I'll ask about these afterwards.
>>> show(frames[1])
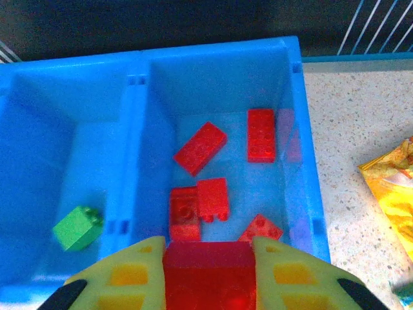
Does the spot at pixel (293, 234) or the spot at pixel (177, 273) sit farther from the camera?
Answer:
The spot at pixel (293, 234)
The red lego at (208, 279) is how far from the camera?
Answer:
6.9 cm
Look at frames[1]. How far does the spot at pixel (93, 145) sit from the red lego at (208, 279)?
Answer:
32.2 cm
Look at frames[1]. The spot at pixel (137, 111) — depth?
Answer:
22.6 cm
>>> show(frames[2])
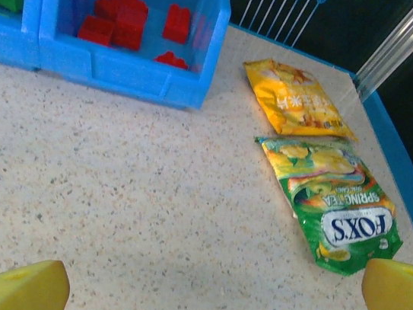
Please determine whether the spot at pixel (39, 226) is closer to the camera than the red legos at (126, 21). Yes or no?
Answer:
Yes
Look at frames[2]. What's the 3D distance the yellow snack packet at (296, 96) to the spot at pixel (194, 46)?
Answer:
14.8 cm
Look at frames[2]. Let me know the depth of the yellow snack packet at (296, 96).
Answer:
39.4 cm
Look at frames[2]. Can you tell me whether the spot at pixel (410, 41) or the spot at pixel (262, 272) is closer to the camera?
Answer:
The spot at pixel (262, 272)
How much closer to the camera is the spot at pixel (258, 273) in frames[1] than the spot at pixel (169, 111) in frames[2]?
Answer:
26.5 cm
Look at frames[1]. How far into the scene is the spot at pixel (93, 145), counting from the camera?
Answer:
34.6 cm
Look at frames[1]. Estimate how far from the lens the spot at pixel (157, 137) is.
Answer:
25.3 cm
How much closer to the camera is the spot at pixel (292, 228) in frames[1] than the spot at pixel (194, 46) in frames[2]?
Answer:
12.5 cm
